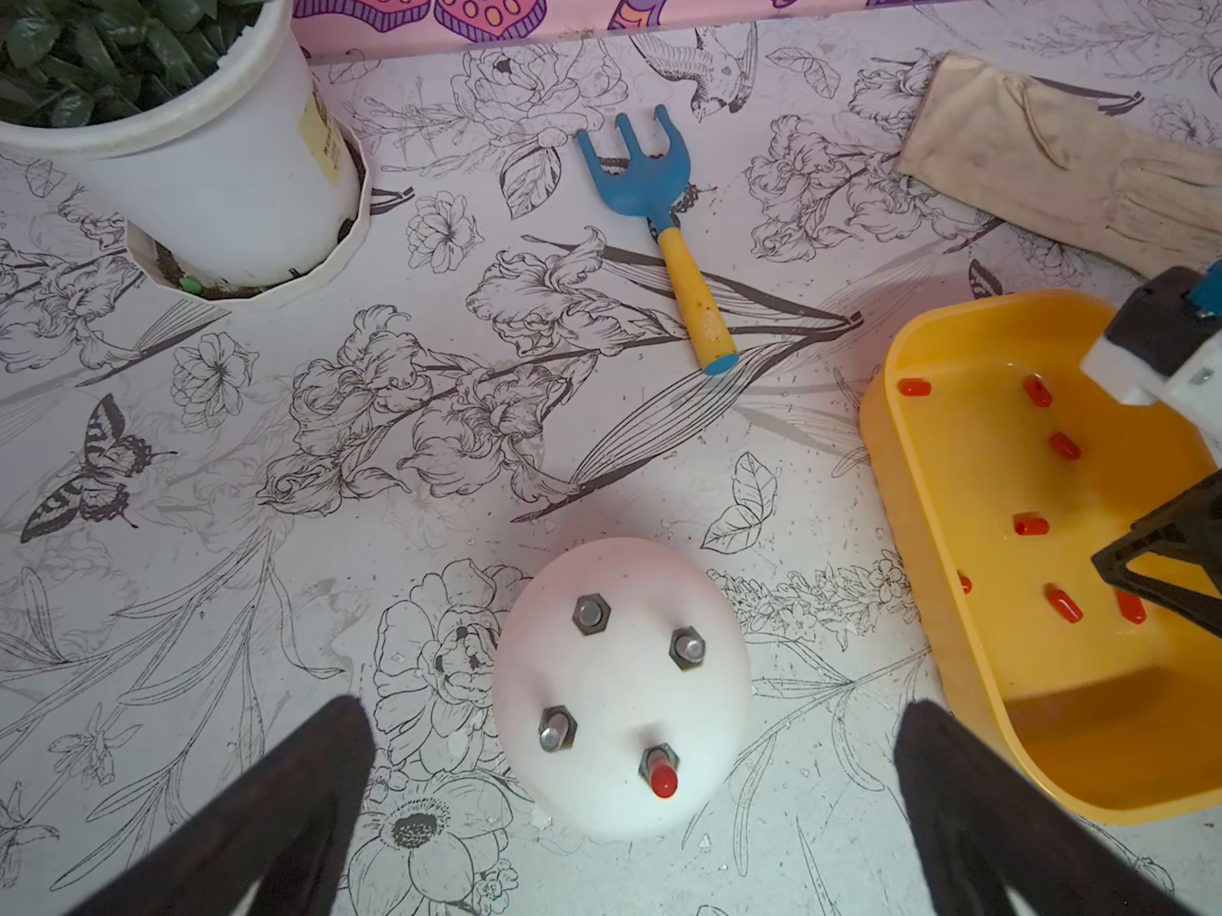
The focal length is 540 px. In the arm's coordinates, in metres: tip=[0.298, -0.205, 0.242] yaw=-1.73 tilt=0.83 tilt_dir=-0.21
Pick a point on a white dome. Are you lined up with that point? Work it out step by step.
White dome: at (632, 679)
Spot straight below the gripper: (619, 685)
Gap right in the image ≈ 0.005 m
Gap up in the image ≈ 0.002 m
Image right, in the arm's axes = (cos(yaw), sin(yaw)) = (cos(-1.73), sin(-1.73)) = (-0.159, -0.987)
Image up, in the arm's axes = (-sin(yaw), cos(yaw)) = (0.987, -0.159)
Move = gap right × image right + gap up × image up = 0.005 × (-0.159, -0.987) + 0.002 × (0.987, -0.159) = (0.001, -0.005) m
New position = tip + move = (0.298, -0.205) + (0.001, -0.005) = (0.299, -0.210) m
Length of the move = √(0.001² + (-0.005)²) = 0.005 m
Lined up (within 0.02 m)? 0.005 < 0.02, so yes
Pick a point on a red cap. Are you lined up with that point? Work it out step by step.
Red cap: at (664, 778)
Spot straight below the gripper: (619, 685)
Gap right in the image ≈ 0.015 m
Gap up in the image ≈ -0.026 m
Image right, in the arm's axes = (cos(yaw), sin(yaw)) = (cos(-1.73), sin(-1.73)) = (-0.159, -0.987)
Image up, in the arm's axes = (-sin(yaw), cos(yaw)) = (0.987, -0.159)
Move = gap right × image right + gap up × image up = 0.015 × (-0.159, -0.987) + (-0.026) × (0.987, -0.159) = (-0.028, -0.011) m
New position = tip + move = (0.298, -0.205) + (-0.028, -0.011) = (0.270, -0.216) m
Length of the move = √((-0.028)² + (-0.011)²) = 0.030 m
Lined up (within 0.02 m)? 0.030 ≥ 0.02, so no
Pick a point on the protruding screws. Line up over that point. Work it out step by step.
Protruding screws: at (591, 614)
Spot straight below the gripper: (619, 685)
Gap right in the image ≈ -0.011 m
Gap up in the image ≈ 0.024 m
Image right, in the arm's axes = (cos(yaw), sin(yaw)) = (cos(-1.73), sin(-1.73)) = (-0.159, -0.987)
Image up, in the arm's axes = (-sin(yaw), cos(yaw)) = (0.987, -0.159)
Move = gap right × image right + gap up × image up = -0.011 × (-0.159, -0.987) + 0.024 × (0.987, -0.159) = (0.025, 0.007) m
New position = tip + move = (0.298, -0.205) + (0.025, 0.007) = (0.323, -0.198) m
Length of the move = √(0.025² + 0.007²) = 0.026 m
Lined up already (within 0.02 m)? 0.026 ≥ 0.02, so no
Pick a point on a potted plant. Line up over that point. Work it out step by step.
Potted plant: at (208, 161)
Spot straight below the gripper: (619, 685)
Gap right in the image ≈ -0.212 m
Gap up in the image ≈ 0.229 m
Image right, in the arm's axes = (cos(yaw), sin(yaw)) = (cos(-1.73), sin(-1.73)) = (-0.159, -0.987)
Image up, in the arm's axes = (-sin(yaw), cos(yaw)) = (0.987, -0.159)
Move = gap right × image right + gap up × image up = -0.212 × (-0.159, -0.987) + 0.229 × (0.987, -0.159) = (0.260, 0.173) m
New position = tip + move = (0.298, -0.205) + (0.260, 0.173) = (0.558, -0.032) m
Length of the move = √(0.260² + 0.173²) = 0.312 m
Lined up already (within 0.02 m)? 0.312 ≥ 0.02, so no
